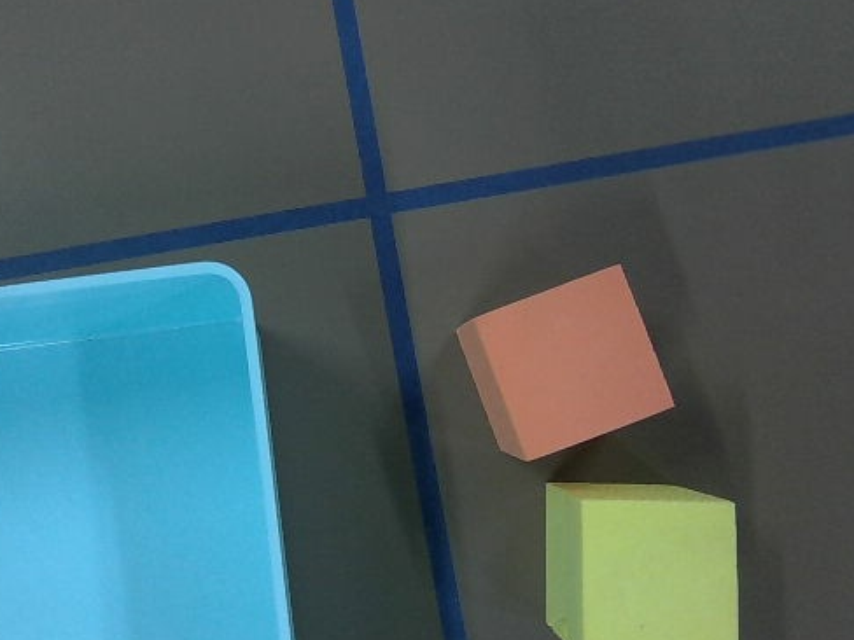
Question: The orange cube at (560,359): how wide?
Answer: Probably around 71 mm.

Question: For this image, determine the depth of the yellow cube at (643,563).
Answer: Around 319 mm.

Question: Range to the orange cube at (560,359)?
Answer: 322 mm, roughly.

